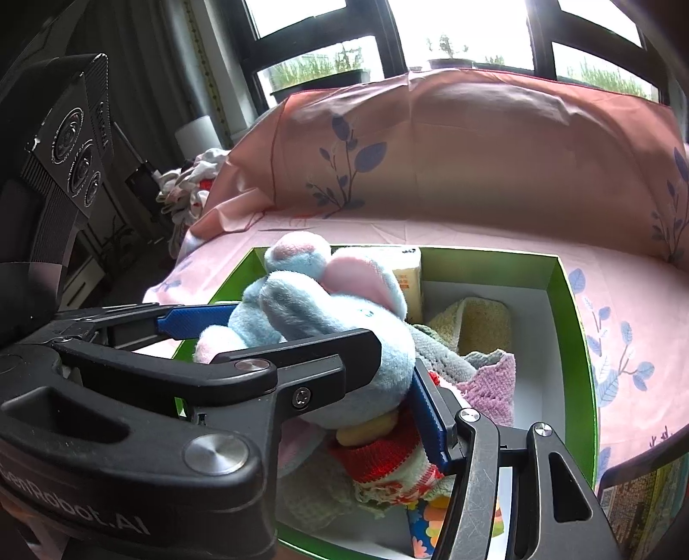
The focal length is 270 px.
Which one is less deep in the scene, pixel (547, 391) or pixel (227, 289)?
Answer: Pixel (547, 391).
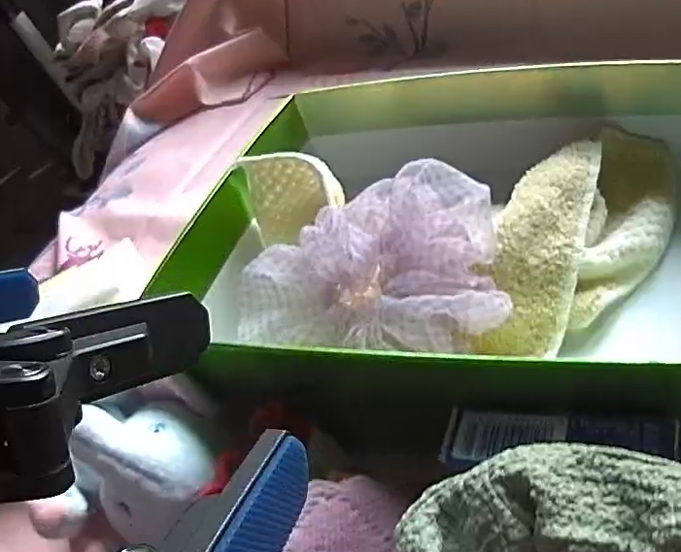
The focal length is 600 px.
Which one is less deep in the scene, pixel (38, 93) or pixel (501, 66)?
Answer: Pixel (501, 66).
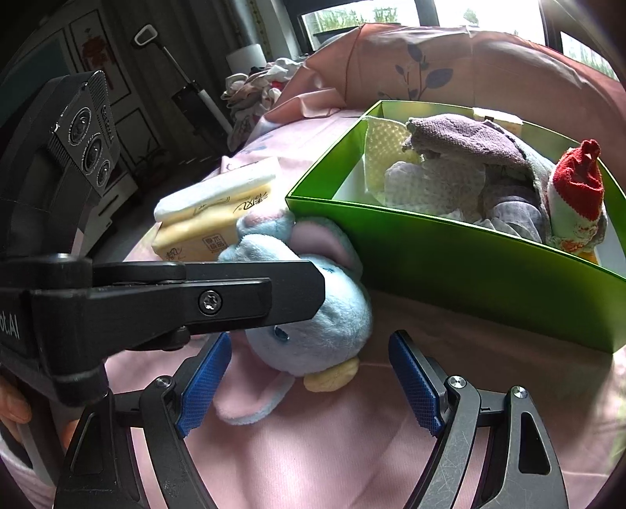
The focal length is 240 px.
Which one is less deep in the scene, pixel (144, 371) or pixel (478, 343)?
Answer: Pixel (478, 343).
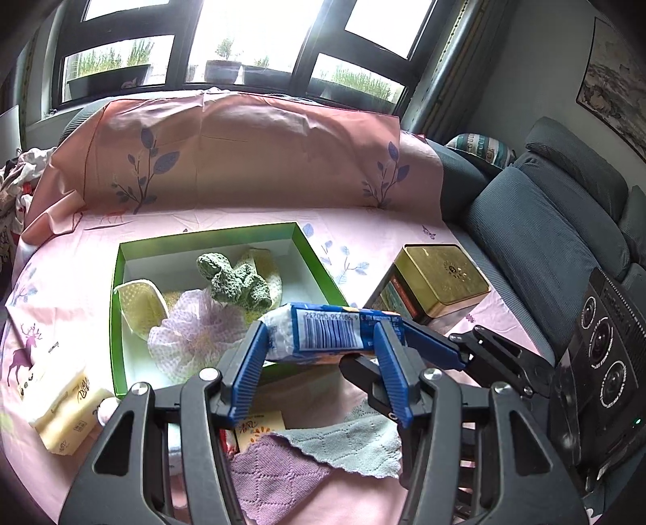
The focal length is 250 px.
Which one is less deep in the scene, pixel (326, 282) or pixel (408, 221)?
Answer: Pixel (326, 282).
